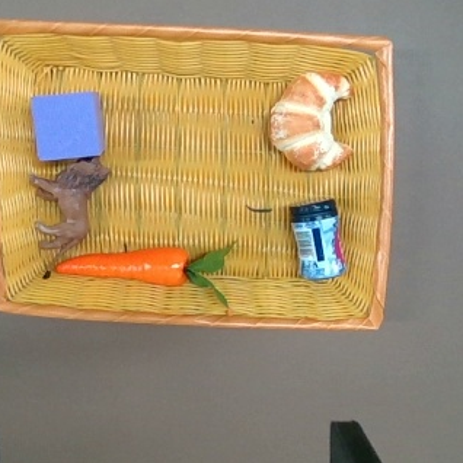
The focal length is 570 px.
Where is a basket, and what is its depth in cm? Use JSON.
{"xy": [190, 93], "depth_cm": 59.6}
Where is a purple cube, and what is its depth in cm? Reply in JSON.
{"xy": [66, 118], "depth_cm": 53.3}
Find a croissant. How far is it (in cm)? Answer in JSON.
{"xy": [299, 121], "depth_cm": 55.3}
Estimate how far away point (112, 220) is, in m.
0.611
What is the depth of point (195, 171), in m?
0.607
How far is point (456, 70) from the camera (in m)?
0.598
